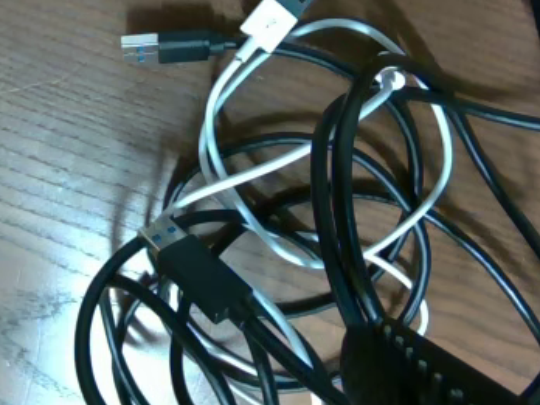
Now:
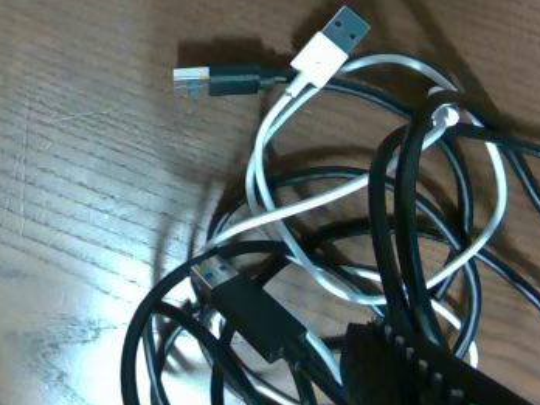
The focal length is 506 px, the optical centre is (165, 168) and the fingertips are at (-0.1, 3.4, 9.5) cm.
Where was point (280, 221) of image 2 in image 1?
[232, 188]
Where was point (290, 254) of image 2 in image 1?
[244, 221]
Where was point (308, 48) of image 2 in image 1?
[256, 13]
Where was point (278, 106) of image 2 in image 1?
[228, 72]
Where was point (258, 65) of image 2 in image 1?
[207, 31]
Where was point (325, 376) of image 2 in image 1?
[276, 338]
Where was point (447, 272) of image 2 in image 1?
[398, 234]
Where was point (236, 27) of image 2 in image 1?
out of view
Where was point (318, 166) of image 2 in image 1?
[271, 132]
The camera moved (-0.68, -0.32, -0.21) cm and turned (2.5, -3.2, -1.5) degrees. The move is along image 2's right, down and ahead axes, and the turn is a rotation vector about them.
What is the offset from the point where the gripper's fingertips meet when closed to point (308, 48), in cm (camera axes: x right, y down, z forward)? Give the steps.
In image 1: (256, 13)
Lens distortion: small
With the camera's turn undone = (256, 13) rotated by (-2.5, 3.2, 1.5) degrees = (288, 38)
Parallax in x = 288 - 308 = -20 px
Pixels from centre = 288 - 165 = 123 px
Depth = (focal length * move right - pixels from centre * move ahead) / parallax = (506 * (-0.68) - 123 * (-0.21)) / (-20) = (-344.08 - (-25.83)) / (-20) = -318.25 / (-20) = 15.9 cm
Right of the camera = (x - centre x) * depth / focal length = (308 - 165) * 15.9 / 506 = 4.5 cm
Down from the camera = (y - centre y) * depth / focal length = (48 - 168) * 15.9 / 506 = -3.8 cm
From the fingertips = (right, down, depth) - fingertips = (4.5, -3.8, 15.9) - (-0.1, 3.4, 9.5) = (4.6, -7.2, 6.4) cm
Would closing now pinch that exact spot? no
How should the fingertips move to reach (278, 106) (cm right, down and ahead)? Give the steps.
In image 1: (228, 72)
Lens distortion: small
With the camera's turn undone = (228, 72) rotated by (-2.5, 3.2, 1.5) degrees = (259, 96)
Parallax in x = 259 - 278 = -19 px
Pixels from centre = 259 - 165 = 94 px
Depth = (focal length * move right - pixels from centre * move ahead) / parallax = (506 * (-0.68) - 94 * (-0.21)) / (-19) = (-344.08 - (-19.74)) / (-19) = -324.34 / (-19) = 17.1 cm
Right of the camera = (x - centre x) * depth / focal length = (278 - 165) * 17.1 / 506 = 3.8 cm
Down from the camera = (y - centre y) * depth / focal length = (106 - 168) * 17.1 / 506 = -2.1 cm
From the fingertips = (right, down, depth) - fingertips = (3.8, -2.1, 17.1) - (-0.1, 3.4, 9.5) = (3.9, -5.5, 7.6) cm
Would closing now pinch that exact spot? no
